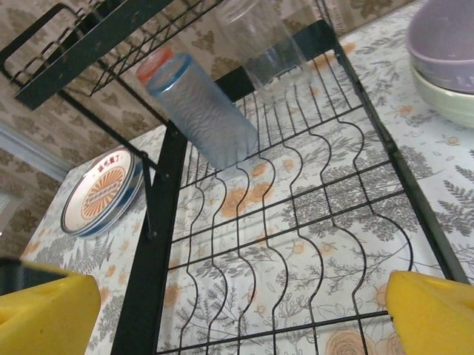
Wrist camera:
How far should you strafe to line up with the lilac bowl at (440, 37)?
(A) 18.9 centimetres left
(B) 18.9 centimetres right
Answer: B
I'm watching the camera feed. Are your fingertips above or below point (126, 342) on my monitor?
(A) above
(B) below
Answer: A
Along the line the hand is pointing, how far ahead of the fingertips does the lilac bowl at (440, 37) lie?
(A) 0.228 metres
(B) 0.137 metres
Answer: A
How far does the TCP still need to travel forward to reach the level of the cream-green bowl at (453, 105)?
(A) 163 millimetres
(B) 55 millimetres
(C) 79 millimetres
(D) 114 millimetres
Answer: A
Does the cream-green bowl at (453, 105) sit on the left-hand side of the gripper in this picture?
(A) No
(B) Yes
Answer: A
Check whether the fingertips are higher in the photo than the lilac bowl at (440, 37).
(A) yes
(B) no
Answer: B
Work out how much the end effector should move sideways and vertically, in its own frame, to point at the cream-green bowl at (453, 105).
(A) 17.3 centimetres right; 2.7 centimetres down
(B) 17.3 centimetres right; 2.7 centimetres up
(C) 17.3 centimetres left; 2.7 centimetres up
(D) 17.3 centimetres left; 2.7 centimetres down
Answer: B
